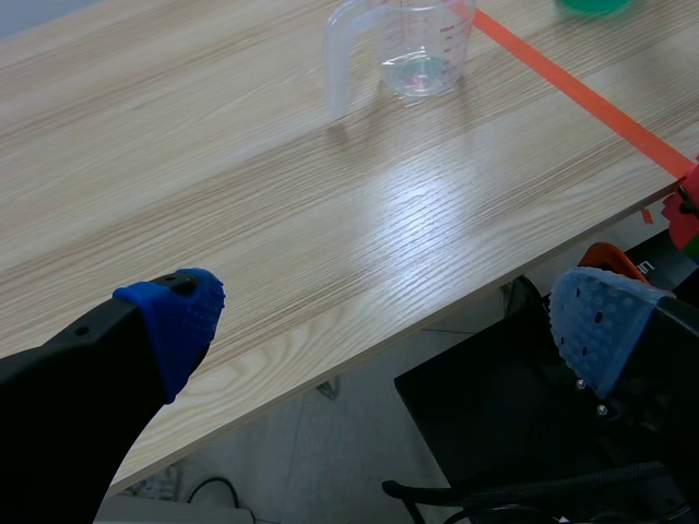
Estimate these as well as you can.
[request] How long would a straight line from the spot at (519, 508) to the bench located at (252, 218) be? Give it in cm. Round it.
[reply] about 35 centimeters
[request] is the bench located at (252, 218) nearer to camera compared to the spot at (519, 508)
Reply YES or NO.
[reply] YES
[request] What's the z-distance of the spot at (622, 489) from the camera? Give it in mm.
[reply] about 389 millimeters
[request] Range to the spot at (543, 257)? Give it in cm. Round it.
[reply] about 29 centimeters
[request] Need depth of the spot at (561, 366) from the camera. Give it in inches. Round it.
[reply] about 18 inches
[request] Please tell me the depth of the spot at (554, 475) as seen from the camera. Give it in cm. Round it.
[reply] about 41 centimeters
